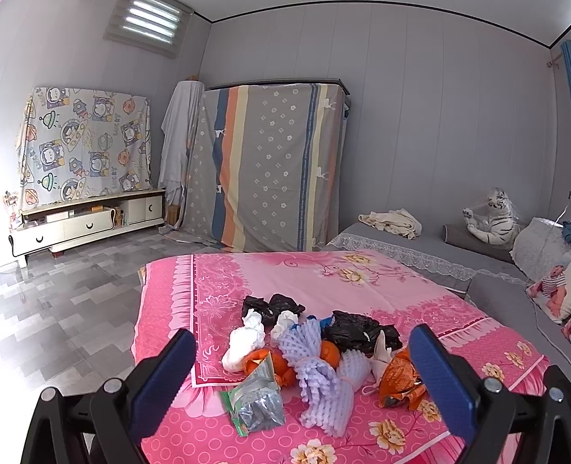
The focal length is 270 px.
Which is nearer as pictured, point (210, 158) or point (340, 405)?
point (340, 405)

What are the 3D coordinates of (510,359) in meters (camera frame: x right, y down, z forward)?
(0.420, 0.229, 0.318)

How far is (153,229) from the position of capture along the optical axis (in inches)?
110.27

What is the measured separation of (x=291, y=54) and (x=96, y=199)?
256.6 centimetres

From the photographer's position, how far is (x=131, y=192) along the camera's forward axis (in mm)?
2527

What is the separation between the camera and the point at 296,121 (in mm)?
2144

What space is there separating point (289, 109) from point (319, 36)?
1.205 metres

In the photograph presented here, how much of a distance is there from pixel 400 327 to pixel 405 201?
211.7cm

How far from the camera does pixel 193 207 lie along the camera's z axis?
275.0 cm

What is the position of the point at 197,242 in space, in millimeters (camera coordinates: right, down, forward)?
(-887, 91, 2585)

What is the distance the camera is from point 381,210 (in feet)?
7.941

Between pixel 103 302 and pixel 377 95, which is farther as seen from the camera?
pixel 377 95

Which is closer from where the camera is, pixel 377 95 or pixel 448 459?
pixel 448 459

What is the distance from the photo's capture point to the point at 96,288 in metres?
1.438

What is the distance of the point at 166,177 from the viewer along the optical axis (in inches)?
113.21

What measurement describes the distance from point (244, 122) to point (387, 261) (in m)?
2.035

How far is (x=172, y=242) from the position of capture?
250.8 centimetres

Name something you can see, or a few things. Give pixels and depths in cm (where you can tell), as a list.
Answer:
- clear packet (256, 399)
- pink bed (344, 457): 18.5 cm
- orange wrapper (398, 378): 25.8 cm
